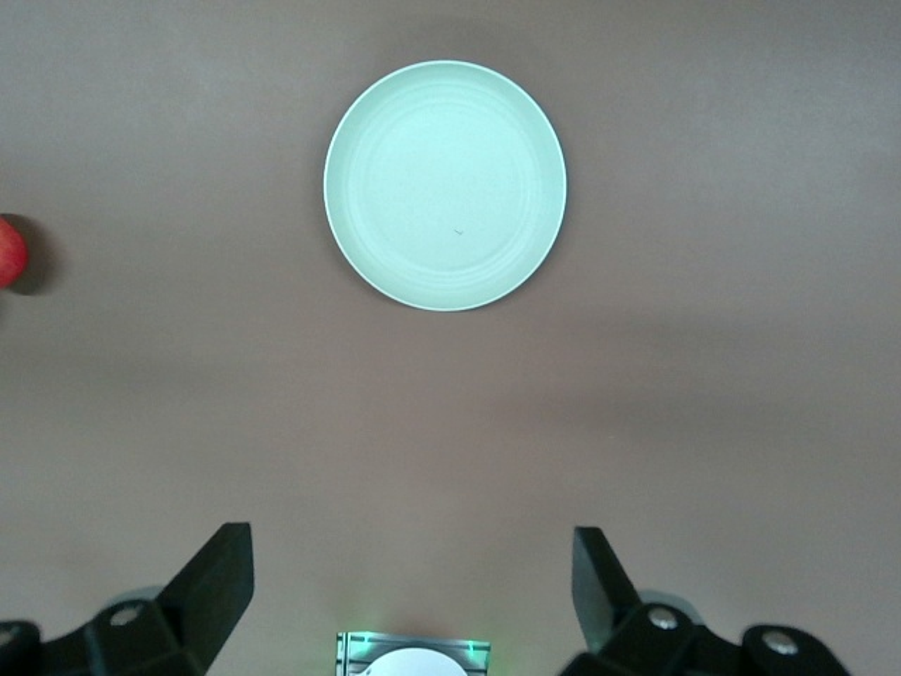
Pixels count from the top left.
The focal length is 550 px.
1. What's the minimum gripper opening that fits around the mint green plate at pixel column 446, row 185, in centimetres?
Close to 22.8 cm.
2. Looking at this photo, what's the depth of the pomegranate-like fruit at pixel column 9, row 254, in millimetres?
It's 507 mm away.
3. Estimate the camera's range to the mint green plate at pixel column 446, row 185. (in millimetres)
524 mm from the camera.
